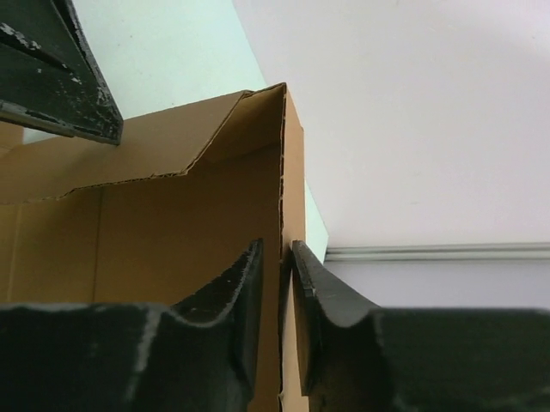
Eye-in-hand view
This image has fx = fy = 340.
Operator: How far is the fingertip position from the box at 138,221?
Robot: roughly 14.1cm
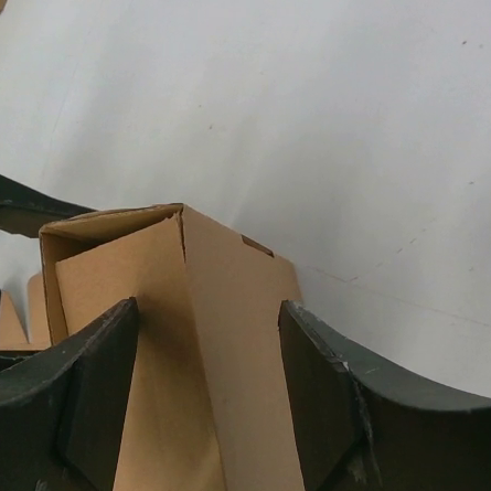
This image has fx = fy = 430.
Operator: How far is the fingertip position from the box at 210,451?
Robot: roughly 4.6cm
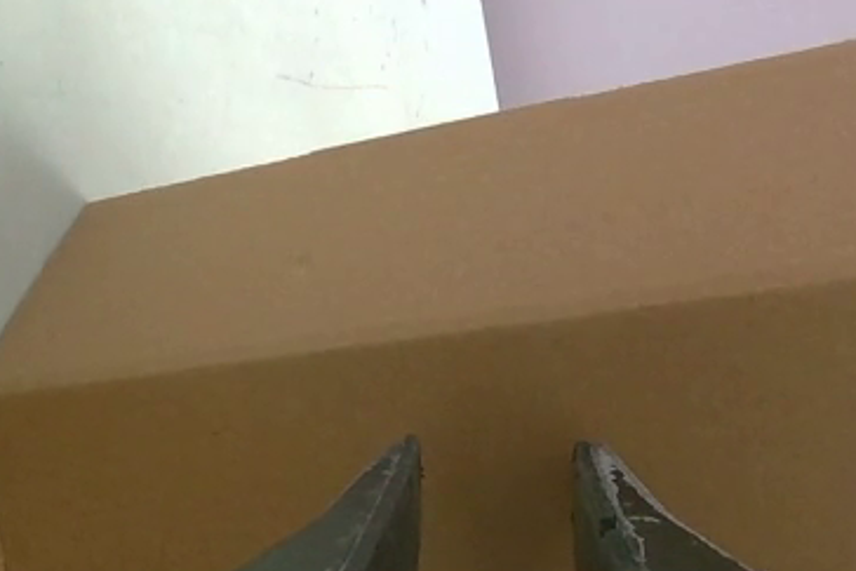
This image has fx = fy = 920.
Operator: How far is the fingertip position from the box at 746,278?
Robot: roughly 5.1cm
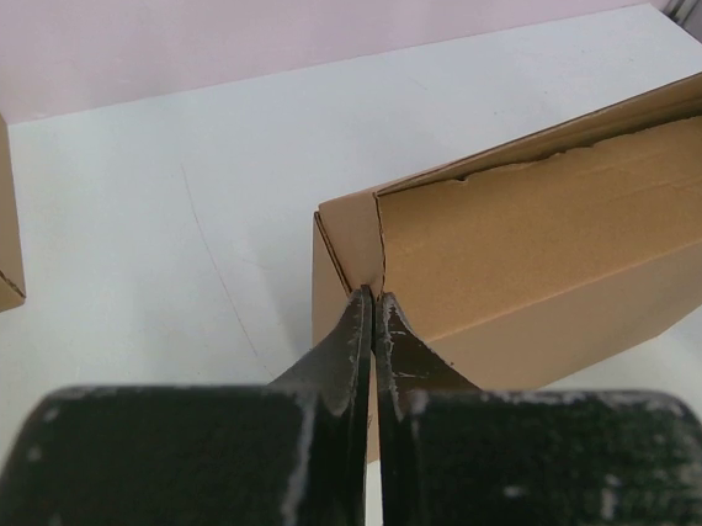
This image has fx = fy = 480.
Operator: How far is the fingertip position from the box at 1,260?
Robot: roughly 28.9cm
